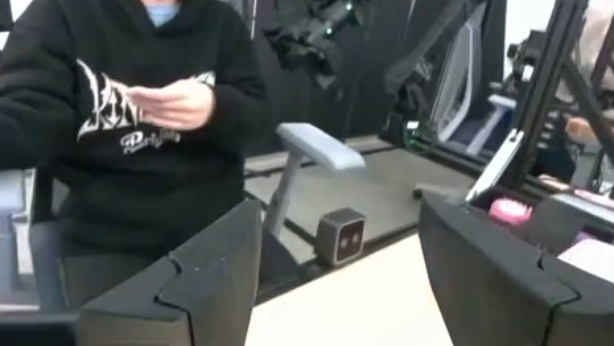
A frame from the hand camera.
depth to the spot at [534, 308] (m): 0.063
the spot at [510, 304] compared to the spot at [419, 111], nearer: spot at [510, 304]
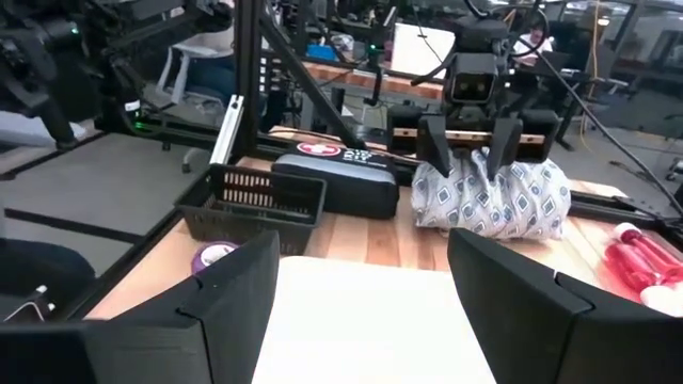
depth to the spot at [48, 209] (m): 1.700
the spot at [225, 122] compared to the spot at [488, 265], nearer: spot at [488, 265]
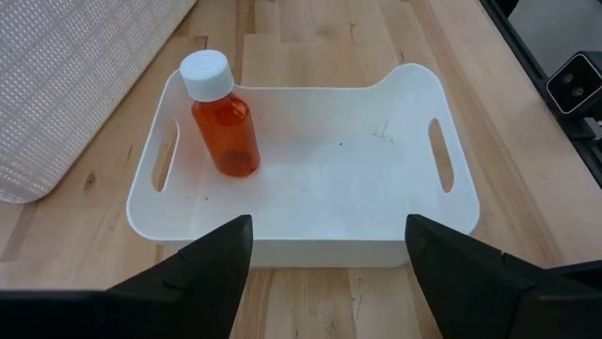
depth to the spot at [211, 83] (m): 0.186
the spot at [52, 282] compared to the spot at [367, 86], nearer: spot at [52, 282]
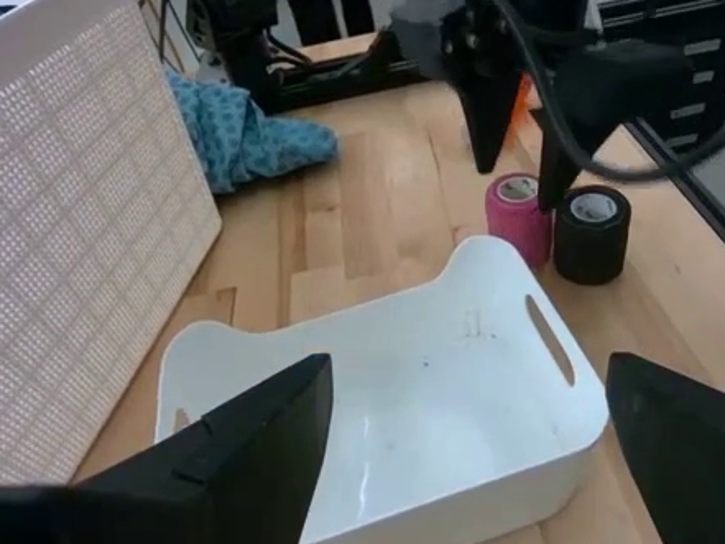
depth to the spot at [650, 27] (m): 0.588
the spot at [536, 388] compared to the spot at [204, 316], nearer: spot at [536, 388]
